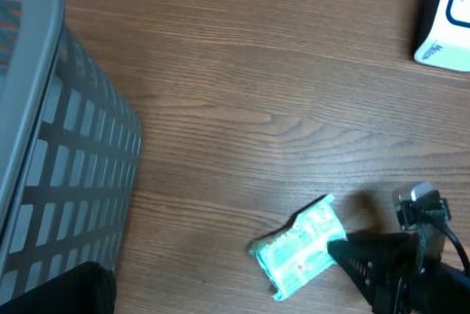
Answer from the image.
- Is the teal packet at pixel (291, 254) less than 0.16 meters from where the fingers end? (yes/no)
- no
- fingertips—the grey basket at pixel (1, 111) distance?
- 0.129 meters
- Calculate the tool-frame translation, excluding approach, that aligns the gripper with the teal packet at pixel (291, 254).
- right by 0.025 meters; down by 0.188 meters
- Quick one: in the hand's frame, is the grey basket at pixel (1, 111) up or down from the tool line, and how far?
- up by 0.032 meters
